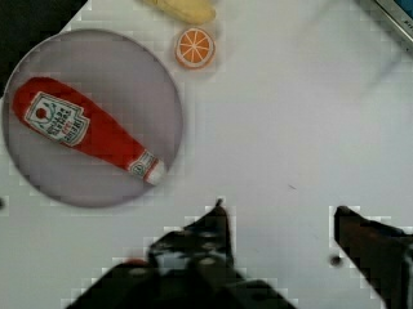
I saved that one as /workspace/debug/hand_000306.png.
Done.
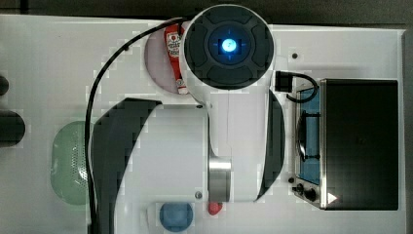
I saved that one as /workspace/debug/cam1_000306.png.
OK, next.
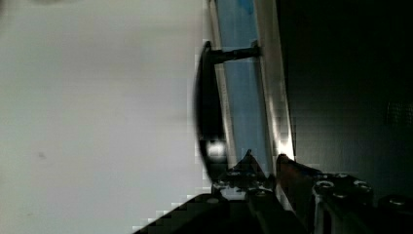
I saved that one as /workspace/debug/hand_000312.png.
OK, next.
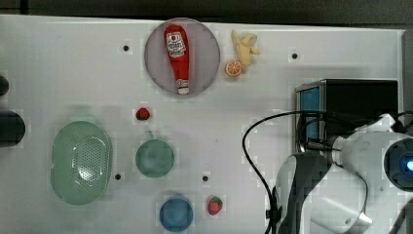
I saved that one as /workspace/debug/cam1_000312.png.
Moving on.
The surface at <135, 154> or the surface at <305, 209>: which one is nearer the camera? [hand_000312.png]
surface at <305, 209>
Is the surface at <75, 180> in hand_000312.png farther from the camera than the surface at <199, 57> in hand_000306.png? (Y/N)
N.
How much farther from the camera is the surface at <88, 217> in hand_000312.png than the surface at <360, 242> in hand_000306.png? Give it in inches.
11.2
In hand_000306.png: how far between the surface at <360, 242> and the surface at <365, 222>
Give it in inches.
0.3
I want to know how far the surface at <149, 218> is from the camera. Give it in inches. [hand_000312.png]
16.7
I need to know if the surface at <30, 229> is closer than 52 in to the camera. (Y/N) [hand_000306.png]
Y.
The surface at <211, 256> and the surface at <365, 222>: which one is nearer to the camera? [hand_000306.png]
surface at <211, 256>
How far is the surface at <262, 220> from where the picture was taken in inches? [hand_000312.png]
3.4
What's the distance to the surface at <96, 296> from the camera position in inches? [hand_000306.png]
3.6
